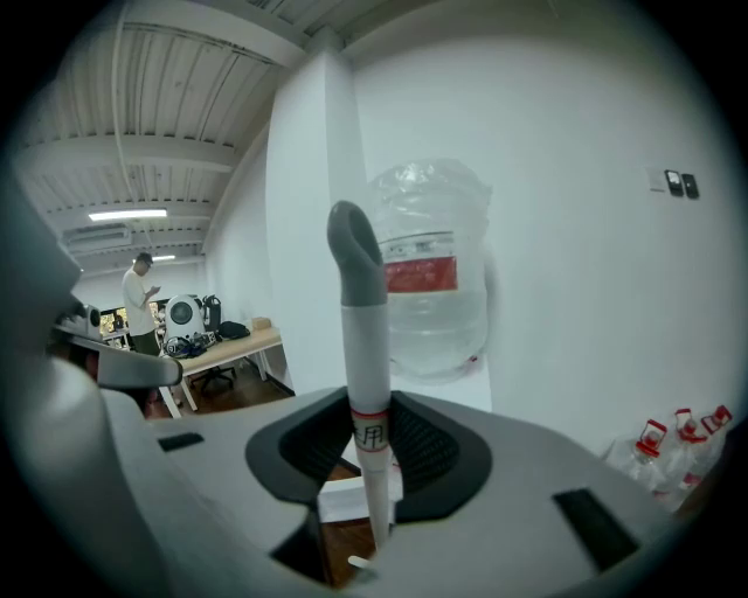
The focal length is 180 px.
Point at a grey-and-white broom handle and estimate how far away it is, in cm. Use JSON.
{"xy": [365, 340], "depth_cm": 7.7}
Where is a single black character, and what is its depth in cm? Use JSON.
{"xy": [369, 437], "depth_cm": 8.8}
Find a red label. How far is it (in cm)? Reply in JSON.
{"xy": [420, 275], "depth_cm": 29.5}
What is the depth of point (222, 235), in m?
2.511
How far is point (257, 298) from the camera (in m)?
1.740
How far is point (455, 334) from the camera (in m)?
0.310
